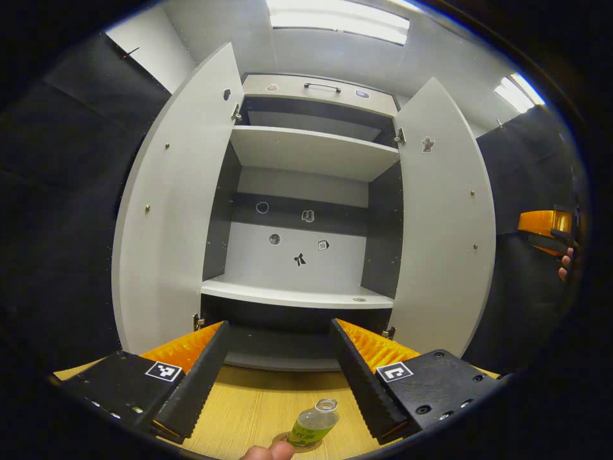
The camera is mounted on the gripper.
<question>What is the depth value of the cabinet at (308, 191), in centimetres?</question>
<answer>69.5 centimetres</answer>
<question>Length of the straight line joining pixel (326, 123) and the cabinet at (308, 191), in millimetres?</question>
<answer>279 millimetres</answer>
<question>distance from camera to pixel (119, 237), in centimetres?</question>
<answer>13.9 centimetres</answer>
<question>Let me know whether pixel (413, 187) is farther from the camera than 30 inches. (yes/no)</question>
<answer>No</answer>
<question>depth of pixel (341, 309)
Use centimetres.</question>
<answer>66.0 centimetres</answer>
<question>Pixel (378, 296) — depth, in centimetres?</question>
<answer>51.0 centimetres</answer>
